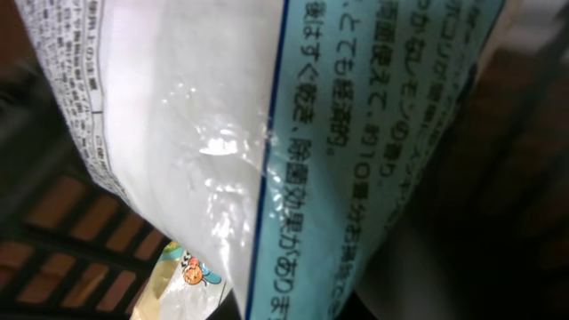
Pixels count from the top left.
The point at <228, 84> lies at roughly 63 millimetres from the camera.
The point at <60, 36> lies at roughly 79 millimetres from the camera.
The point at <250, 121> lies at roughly 64 millimetres from the camera.
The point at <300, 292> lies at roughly 66 millimetres from the camera.
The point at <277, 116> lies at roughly 62 millimetres from the camera.
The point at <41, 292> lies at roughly 180 millimetres from the camera.
